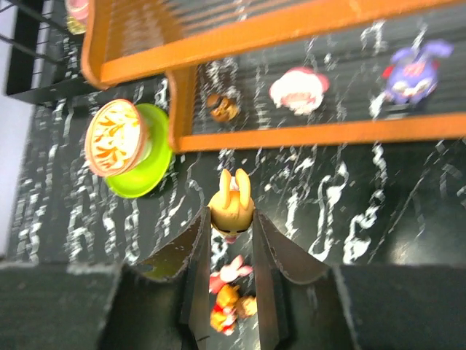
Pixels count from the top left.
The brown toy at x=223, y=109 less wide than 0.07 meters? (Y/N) Y.
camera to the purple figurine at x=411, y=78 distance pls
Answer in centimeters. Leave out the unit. 23.5
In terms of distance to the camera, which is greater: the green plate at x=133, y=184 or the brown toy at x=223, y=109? green plate
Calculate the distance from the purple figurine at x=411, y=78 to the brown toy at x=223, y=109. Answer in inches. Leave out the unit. 7.5
